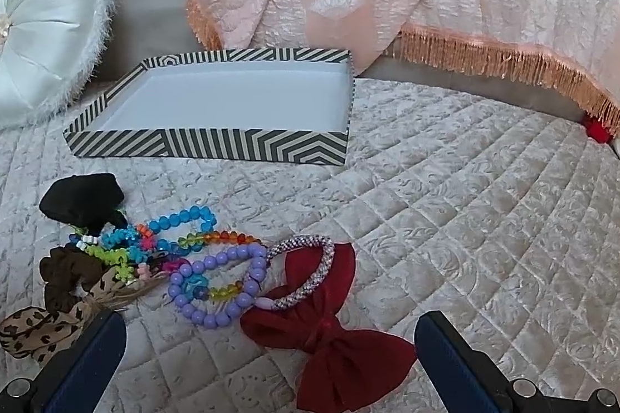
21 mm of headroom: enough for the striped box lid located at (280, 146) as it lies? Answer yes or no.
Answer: No
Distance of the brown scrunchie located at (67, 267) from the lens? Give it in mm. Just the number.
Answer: 228
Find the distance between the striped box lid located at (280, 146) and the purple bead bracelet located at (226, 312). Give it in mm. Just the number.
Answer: 166
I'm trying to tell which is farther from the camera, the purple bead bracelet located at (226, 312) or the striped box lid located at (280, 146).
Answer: striped box lid
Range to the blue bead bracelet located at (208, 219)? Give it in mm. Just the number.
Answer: 273
